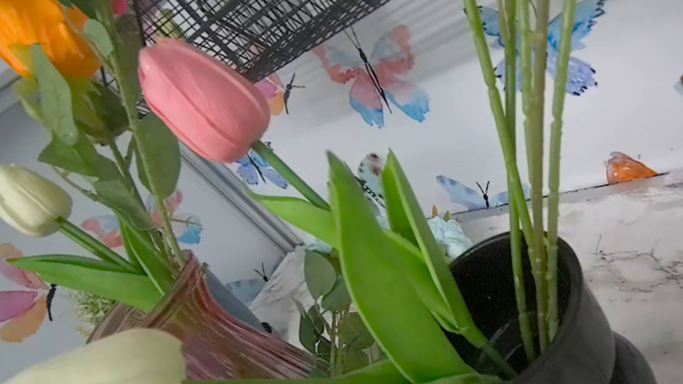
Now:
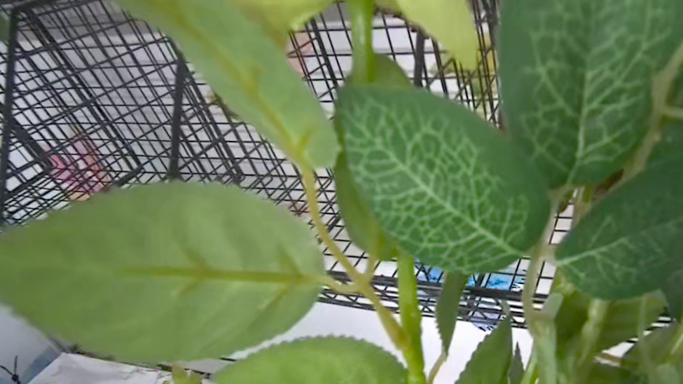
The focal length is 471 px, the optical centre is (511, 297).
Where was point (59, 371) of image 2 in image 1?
[288, 263]
